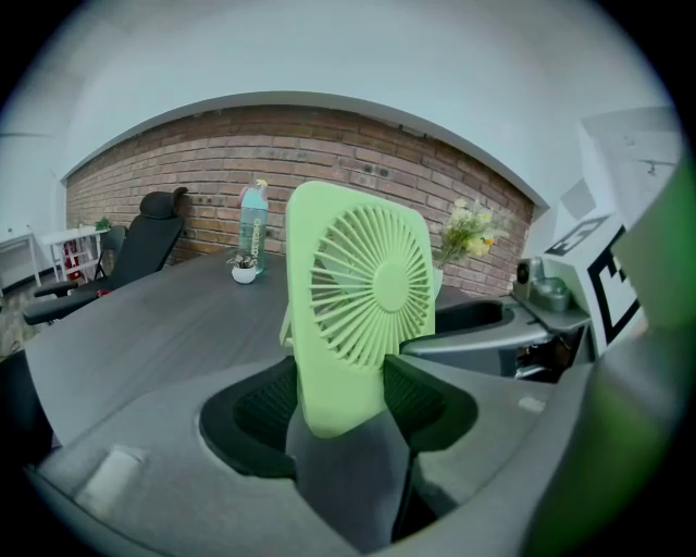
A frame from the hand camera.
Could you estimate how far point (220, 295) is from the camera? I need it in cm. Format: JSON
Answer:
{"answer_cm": 31.6}
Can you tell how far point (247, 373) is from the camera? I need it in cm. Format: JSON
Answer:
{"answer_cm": 7.0}
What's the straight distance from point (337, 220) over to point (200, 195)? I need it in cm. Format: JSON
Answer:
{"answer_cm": 95.4}
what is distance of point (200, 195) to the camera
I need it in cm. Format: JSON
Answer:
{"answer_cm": 61.6}
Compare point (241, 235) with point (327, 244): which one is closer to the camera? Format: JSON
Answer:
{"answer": "point (327, 244)"}
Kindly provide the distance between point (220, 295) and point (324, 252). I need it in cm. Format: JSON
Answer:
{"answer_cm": 34.4}
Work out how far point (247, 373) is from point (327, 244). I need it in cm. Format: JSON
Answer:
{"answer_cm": 8.7}
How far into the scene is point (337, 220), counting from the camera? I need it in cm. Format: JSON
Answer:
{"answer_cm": 10.5}
